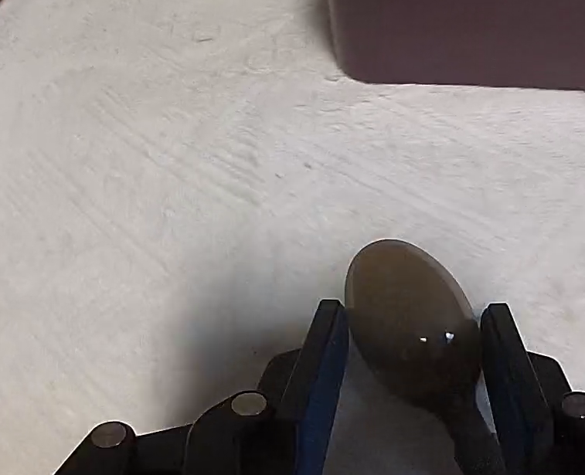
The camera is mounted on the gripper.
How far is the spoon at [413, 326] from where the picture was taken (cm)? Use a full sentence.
Along the camera's viewing axis, the spoon at [413, 326] is 10.7 cm out.

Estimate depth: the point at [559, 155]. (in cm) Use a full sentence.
In this image, the depth of the point at [559, 155] is roughly 14.9 cm.

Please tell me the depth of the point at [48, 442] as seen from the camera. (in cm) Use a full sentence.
The point at [48, 442] has a depth from the camera of 13.3 cm.

